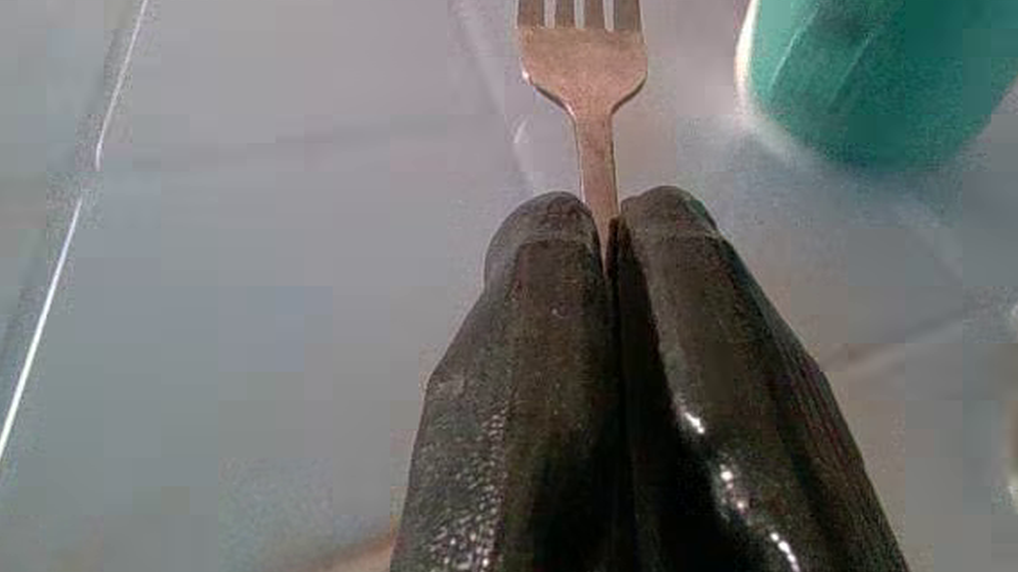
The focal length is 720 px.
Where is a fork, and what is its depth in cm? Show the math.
Location: (587, 67)
Edges: (521, 50), (642, 39)
Size in the image = √((642 − 521)² + (50 − 39)²) = 121 px
Real size ≈ 2.3 cm
Distance = focal length × real size / size in the image = 720 × 2.3 / 121 = 13.7 cm
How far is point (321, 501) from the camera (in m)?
0.119
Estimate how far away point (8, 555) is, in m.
0.107
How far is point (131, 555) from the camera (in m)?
0.109
